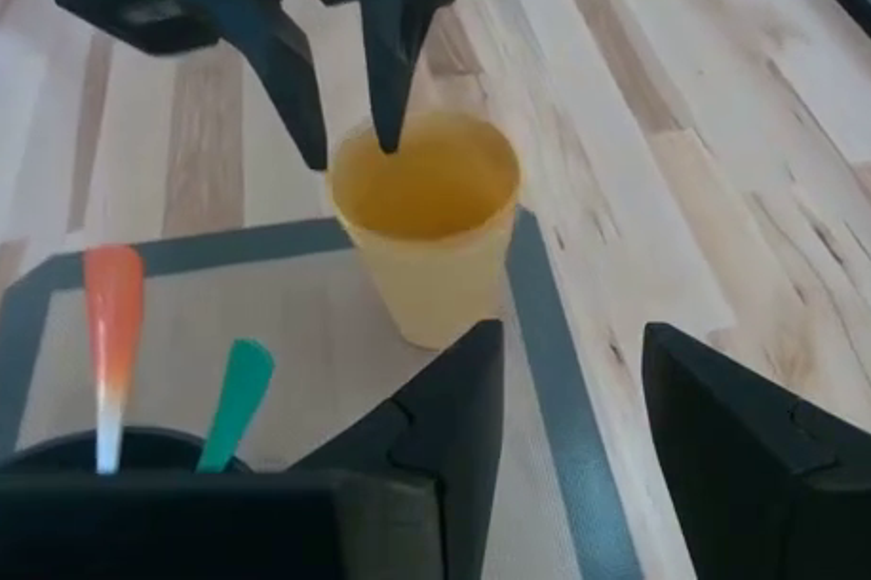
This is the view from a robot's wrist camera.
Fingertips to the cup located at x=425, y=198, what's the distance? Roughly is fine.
0.19 m
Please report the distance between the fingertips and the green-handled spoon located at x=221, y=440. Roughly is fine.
0.16 m
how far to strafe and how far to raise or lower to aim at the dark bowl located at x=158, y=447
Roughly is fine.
0.13 m to the left and 0.08 m down
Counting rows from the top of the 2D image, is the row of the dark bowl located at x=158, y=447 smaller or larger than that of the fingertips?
larger
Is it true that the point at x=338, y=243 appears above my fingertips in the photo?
yes
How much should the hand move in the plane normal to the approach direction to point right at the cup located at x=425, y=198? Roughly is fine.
0.05 m to the left and 0.03 m down
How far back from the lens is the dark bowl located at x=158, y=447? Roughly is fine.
0.21 m
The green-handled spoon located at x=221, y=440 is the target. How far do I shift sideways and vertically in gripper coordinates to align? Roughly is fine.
0.11 m to the left and 0.08 m down
